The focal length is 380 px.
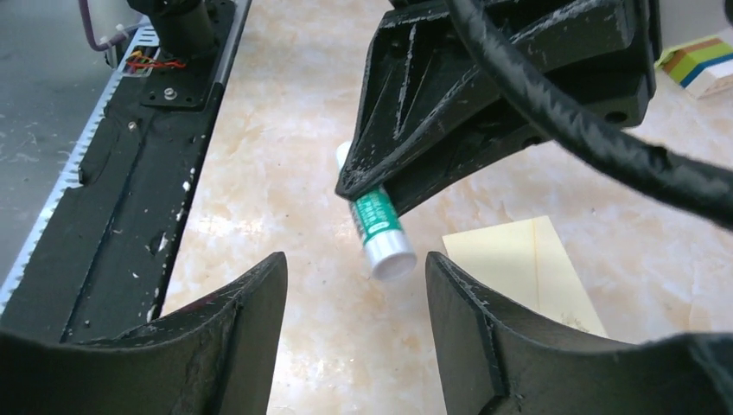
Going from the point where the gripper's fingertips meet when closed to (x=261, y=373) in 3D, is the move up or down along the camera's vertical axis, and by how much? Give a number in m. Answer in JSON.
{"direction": "down", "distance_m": 0.028}

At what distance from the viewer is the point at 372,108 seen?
0.173 m

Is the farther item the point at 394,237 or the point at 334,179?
the point at 334,179

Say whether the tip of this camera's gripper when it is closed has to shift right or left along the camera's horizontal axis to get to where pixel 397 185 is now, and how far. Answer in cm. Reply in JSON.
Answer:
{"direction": "right", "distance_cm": 1.9}

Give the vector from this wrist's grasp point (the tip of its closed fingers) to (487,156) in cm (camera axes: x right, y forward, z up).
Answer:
(5.8, 1.7, 4.4)

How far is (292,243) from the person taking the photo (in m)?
0.344

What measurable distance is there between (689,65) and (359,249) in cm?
46.8

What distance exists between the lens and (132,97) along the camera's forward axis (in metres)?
0.418

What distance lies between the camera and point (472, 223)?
36.0cm

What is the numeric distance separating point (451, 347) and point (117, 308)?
1.010 ft

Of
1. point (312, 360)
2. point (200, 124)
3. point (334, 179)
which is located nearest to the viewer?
point (312, 360)

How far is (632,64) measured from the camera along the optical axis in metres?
0.134

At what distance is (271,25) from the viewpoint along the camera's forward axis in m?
0.499

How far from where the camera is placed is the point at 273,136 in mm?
405

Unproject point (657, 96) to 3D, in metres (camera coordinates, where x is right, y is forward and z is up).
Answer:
(0.360, 0.458, 0.141)

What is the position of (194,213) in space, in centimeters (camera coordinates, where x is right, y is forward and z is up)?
(-16.4, 35.5, -0.4)

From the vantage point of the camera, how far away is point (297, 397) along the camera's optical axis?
281 millimetres

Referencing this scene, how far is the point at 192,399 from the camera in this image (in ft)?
0.216

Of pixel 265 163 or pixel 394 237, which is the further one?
pixel 265 163

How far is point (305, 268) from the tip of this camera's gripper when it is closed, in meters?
0.193

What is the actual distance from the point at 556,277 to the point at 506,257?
0.047 m

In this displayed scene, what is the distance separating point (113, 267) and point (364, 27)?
1.344 feet

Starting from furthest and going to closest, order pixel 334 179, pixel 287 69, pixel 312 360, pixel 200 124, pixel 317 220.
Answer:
pixel 287 69, pixel 200 124, pixel 334 179, pixel 317 220, pixel 312 360

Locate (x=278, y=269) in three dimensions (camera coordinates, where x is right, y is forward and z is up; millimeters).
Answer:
(-31, 130, -21)

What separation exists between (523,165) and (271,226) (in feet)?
0.878

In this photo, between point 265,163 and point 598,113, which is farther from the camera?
point 265,163

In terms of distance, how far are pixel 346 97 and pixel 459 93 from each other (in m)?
0.318
